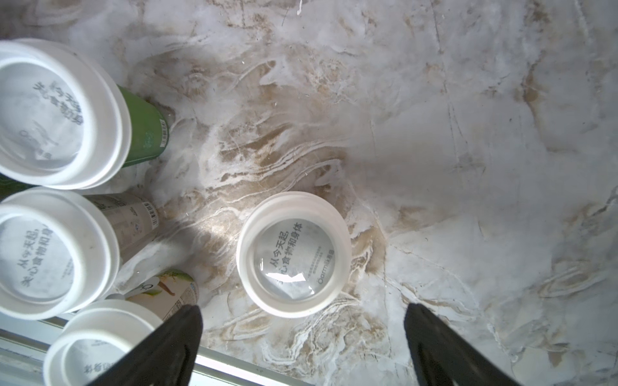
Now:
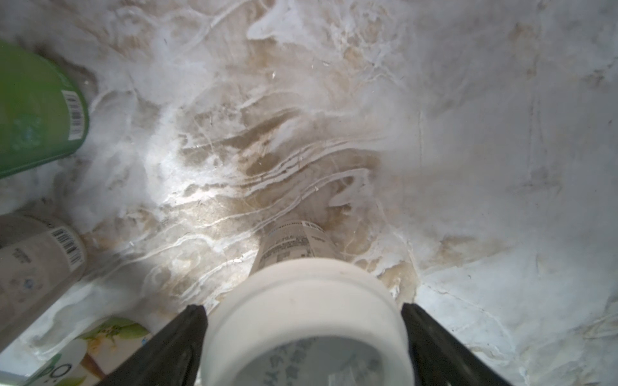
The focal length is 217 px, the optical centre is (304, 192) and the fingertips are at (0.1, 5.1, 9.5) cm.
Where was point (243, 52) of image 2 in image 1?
[257, 92]
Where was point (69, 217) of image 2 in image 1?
[151, 197]
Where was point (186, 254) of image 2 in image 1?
[221, 222]
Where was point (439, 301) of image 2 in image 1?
[405, 260]
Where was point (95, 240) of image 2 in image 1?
[165, 212]
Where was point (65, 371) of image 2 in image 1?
[150, 287]
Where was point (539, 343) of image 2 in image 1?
[499, 300]
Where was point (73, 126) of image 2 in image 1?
[163, 139]
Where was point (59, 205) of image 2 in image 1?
[146, 189]
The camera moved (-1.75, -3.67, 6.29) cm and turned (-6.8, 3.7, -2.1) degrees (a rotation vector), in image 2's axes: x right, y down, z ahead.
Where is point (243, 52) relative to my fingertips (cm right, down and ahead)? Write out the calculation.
In image 1: (257, 92)
Lens distortion: small
Corrected for the turn = (257, 92) rotated by (6.8, -3.7, 2.1) degrees = (243, 55)
Shift in y = 55 - 52 = 3 px, too small to triangulate
Depth by eye ~ 10.9 cm
Right of the camera ~ -3.1 cm
Down from the camera ~ -6.6 cm
Offset = (right, down, depth) - fingertips = (-3.1, -6.6, 10.9) - (0.1, 5.1, 9.5) = (-3.2, -11.7, 1.4) cm
Between the fingers? no
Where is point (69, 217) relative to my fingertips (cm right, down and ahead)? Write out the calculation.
In image 1: (151, 197)
Lens distortion: small
Corrected for the turn = (151, 197) rotated by (6.8, -3.7, 2.1) degrees = (128, 165)
Shift in x = 128 - 69 = 59 px
Pixels from centre = 128 - 304 = -176 px
Depth = (focal length * move right - pixels from centre * move ahead) / shift = (217 * (-1.75) - (-176) * 6.29) / 59 = (-379.75 - (-1107.04)) / 59 = 727.29 / 59 = 12.3 cm
Right of the camera = (x - centre x) * depth / focal length = (69 - 304) * 12.3 / 217 = -13.3 cm
Down from the camera = (y - centre y) * depth / focal length = (217 - 192) * 12.3 / 217 = 1.4 cm
Offset = (right, down, depth) - fingertips = (-13.3, 1.4, 12.3) - (0.1, 5.1, 9.5) = (-13.4, -3.7, 2.8) cm
Between the fingers? no
